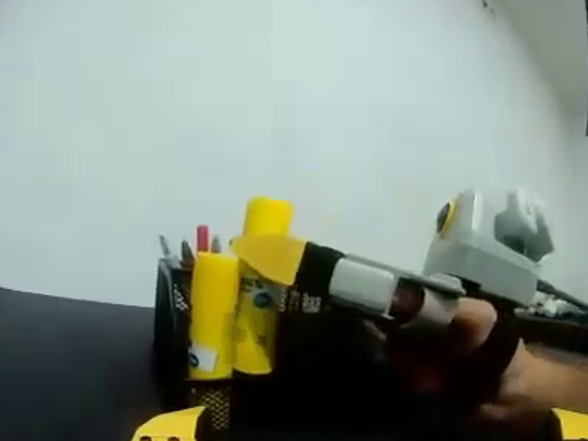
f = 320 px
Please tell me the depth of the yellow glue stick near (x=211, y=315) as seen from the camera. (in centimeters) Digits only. 18
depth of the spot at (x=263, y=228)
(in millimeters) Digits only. 202
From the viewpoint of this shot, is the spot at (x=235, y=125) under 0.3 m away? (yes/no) no
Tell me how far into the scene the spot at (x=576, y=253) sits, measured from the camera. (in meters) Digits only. 1.51
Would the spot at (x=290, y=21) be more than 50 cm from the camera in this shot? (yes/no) yes
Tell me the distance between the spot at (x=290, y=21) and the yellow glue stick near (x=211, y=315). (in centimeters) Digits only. 75
